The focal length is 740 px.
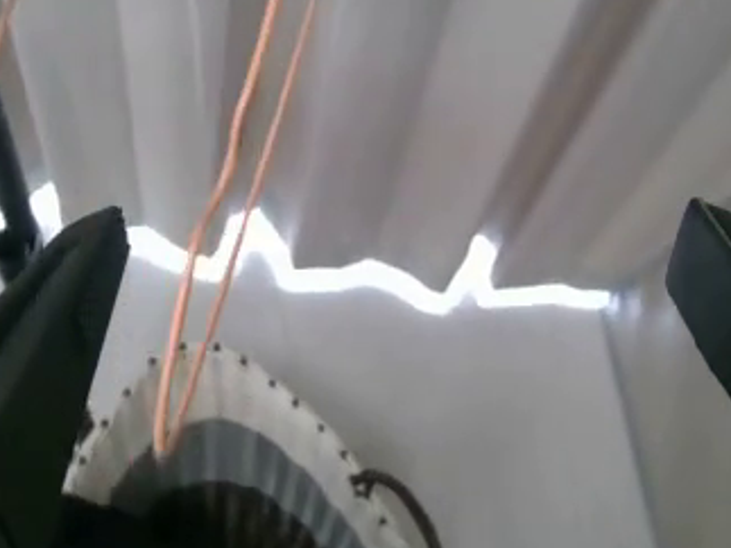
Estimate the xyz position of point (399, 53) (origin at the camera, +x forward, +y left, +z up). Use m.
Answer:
(0.897, -0.042, 0.274)

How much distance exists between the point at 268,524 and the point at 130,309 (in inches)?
17.61

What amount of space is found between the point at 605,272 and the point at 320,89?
2.323 feet

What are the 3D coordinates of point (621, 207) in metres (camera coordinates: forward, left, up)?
(1.202, -0.417, 0.111)

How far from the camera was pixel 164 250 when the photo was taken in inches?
49.80

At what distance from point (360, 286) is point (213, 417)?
1.697 feet

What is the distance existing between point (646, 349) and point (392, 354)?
0.460 m

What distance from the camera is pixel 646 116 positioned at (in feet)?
3.324

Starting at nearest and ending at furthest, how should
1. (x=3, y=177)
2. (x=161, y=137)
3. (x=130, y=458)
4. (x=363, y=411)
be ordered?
(x=3, y=177), (x=130, y=458), (x=161, y=137), (x=363, y=411)

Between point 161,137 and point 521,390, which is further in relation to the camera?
point 521,390

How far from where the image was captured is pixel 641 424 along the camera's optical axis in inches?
51.93

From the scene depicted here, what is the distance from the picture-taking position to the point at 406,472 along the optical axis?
1.218 metres

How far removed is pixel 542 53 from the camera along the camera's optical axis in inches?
35.11

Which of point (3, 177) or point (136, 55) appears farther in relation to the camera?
point (136, 55)

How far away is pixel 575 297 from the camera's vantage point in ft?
4.709

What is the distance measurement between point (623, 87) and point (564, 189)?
22.4 centimetres

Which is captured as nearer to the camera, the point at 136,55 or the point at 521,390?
the point at 136,55

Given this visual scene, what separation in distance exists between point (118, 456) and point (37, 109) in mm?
506

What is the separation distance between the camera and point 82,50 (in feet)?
2.918

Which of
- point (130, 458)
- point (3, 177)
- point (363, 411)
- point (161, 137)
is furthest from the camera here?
point (363, 411)

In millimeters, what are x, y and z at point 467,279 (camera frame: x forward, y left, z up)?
(1383, -190, -8)

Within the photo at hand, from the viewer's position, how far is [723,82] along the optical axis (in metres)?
0.958

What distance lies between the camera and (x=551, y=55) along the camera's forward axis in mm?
889
